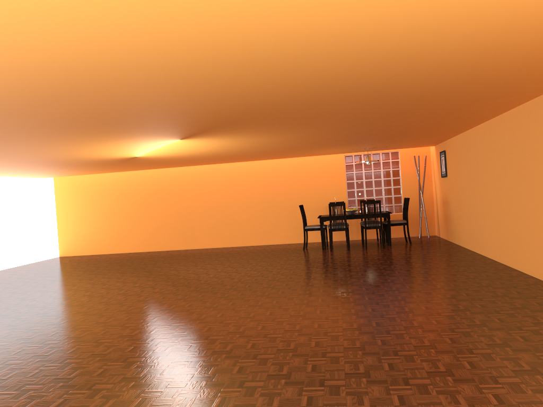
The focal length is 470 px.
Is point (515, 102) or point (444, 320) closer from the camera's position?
point (444, 320)

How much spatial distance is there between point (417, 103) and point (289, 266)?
3109 millimetres

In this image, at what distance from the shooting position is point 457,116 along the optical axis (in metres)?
5.19

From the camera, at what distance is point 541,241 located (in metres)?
4.43

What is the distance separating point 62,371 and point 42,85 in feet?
5.64

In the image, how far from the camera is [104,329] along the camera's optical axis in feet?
12.5

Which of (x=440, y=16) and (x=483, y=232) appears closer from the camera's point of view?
(x=440, y=16)

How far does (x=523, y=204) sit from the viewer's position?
481 cm

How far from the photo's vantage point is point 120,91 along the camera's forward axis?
9.86ft

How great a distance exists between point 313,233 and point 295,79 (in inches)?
265

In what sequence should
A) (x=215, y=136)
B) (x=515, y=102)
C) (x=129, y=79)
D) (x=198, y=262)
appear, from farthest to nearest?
1. (x=198, y=262)
2. (x=215, y=136)
3. (x=515, y=102)
4. (x=129, y=79)

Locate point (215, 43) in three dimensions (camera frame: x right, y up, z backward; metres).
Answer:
(-0.27, 0.76, -2.22)

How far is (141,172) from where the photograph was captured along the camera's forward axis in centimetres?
1003

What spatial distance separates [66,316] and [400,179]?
6.83 meters

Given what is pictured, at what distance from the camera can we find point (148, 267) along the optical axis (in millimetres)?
7414

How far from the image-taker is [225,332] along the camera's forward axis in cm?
348

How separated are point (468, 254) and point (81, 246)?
7840 millimetres

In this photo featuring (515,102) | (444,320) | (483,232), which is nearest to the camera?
(444,320)

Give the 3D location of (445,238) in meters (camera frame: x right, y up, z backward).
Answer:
(3.12, -0.62, -8.42)

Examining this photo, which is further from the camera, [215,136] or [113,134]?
[215,136]

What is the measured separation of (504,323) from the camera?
320 cm

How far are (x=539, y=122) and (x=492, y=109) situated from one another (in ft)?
2.10

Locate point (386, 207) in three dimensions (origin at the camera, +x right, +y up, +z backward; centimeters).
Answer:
(229, -8, -937)
